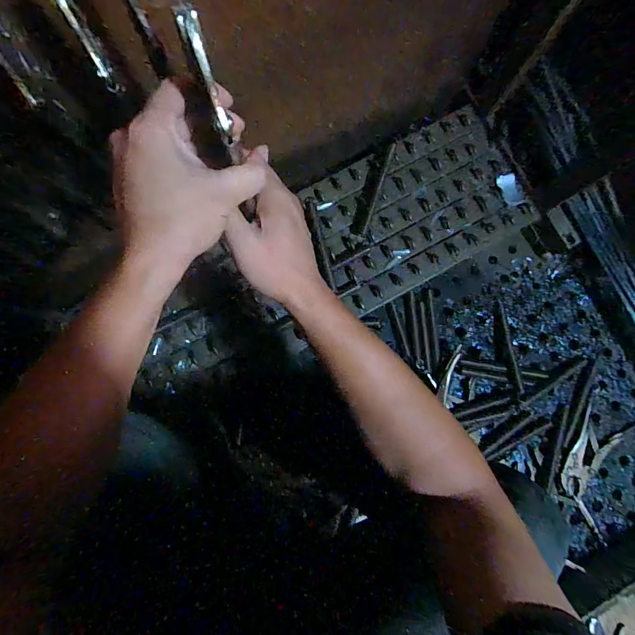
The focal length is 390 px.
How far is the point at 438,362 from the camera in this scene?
0.836m

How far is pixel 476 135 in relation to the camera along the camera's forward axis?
82.4cm

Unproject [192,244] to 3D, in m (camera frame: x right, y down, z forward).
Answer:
(-0.090, -0.052, 0.284)

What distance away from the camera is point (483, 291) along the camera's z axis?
0.866 m

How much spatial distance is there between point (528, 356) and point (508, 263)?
0.208 metres

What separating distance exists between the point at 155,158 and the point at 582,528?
1001 millimetres

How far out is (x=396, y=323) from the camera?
2.788 ft

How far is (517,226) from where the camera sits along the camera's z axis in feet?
2.765

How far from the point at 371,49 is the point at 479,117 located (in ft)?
0.866

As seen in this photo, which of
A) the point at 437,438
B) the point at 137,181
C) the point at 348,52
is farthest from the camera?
the point at 348,52

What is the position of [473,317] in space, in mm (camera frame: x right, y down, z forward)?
(343, 1, 866)

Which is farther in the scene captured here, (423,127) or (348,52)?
(423,127)

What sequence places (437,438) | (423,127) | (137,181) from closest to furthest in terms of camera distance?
(137,181), (437,438), (423,127)

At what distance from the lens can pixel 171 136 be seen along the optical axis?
0.261m

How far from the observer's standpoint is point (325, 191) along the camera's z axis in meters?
0.814

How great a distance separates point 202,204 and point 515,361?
786 mm

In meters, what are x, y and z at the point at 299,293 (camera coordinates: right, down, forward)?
(-0.016, -0.021, 0.343)

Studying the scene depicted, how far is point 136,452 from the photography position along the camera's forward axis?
513 millimetres

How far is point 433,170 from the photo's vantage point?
0.828 m

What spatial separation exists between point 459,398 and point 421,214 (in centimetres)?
39.7

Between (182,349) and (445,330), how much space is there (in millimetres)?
549

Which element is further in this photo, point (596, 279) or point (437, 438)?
point (596, 279)

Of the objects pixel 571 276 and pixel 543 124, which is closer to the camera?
pixel 543 124
